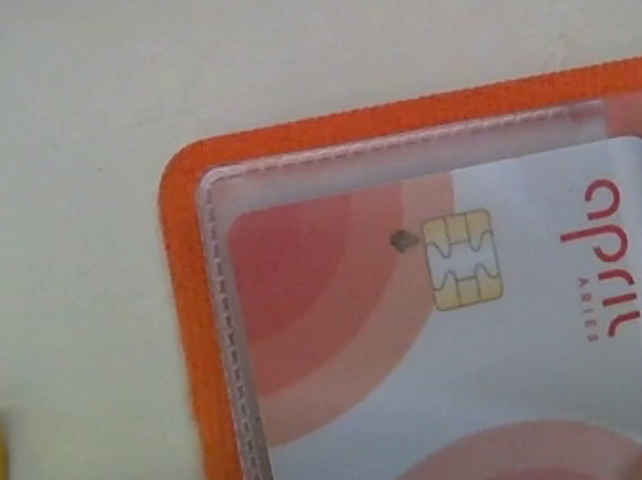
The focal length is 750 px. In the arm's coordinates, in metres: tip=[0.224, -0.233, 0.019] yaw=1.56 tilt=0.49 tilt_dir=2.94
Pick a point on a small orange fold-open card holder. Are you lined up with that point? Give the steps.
Small orange fold-open card holder: at (190, 329)
Spot straight below the gripper: (371, 431)
Error right in the image ≈ -0.022 m
Error up in the image ≈ 0.013 m
Image right, in the arm's axes = (cos(yaw), sin(yaw)) = (cos(1.56), sin(1.56)) = (0.011, 1.000)
Image up, in the arm's axes = (-sin(yaw), cos(yaw)) = (-1.000, 0.011)
Move = error right × image right + error up × image up = -0.022 × (0.011, 1.000) + 0.013 × (-1.000, 0.011) = (-0.013, -0.022) m
Target = tip + move = (0.224, -0.233) + (-0.013, -0.022) = (0.211, -0.255) m
Distance to move = √((-0.013)² + (-0.022)²) = 0.026 m
Lined up (within 0.02 m)? 0.026 ≥ 0.02, so no
